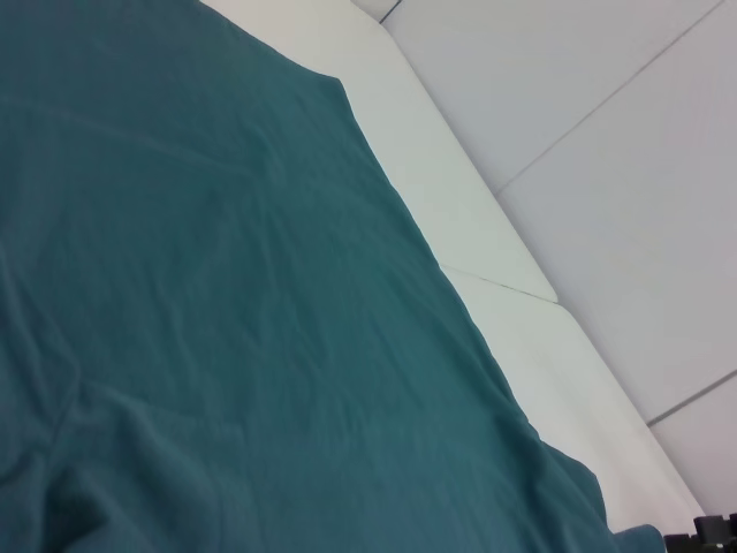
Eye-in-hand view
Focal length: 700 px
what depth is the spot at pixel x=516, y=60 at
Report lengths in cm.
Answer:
103.4 cm.
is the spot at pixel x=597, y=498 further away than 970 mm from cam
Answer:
No.
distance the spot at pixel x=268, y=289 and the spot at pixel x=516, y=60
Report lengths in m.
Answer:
0.747 m.
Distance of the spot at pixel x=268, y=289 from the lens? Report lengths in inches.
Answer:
16.8 in.
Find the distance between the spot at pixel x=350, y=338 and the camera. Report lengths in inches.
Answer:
18.2 in.
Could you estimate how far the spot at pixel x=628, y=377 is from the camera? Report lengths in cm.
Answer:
87.8 cm.
